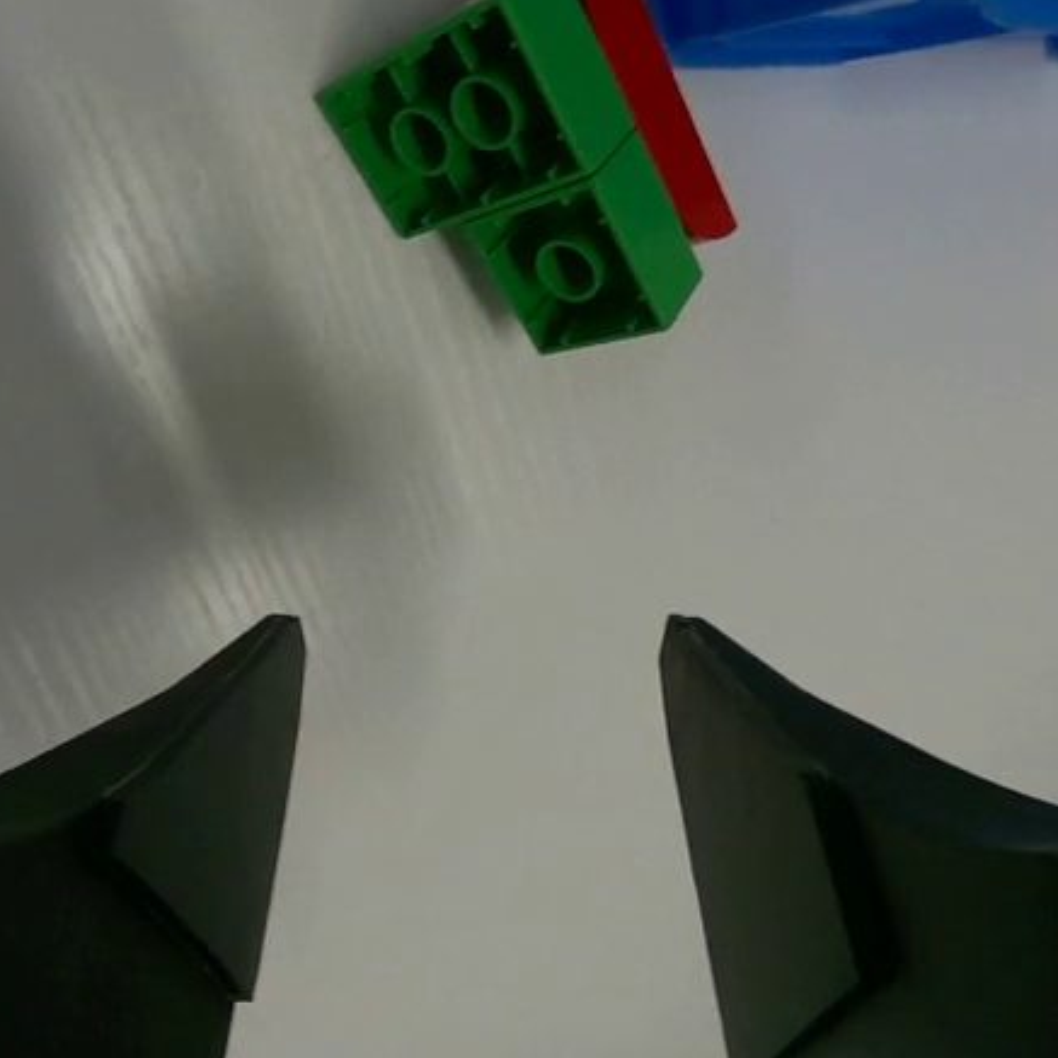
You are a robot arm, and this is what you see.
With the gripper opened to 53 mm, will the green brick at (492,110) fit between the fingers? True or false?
true
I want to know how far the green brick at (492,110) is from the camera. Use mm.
~168 mm
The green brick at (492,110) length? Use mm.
~51 mm
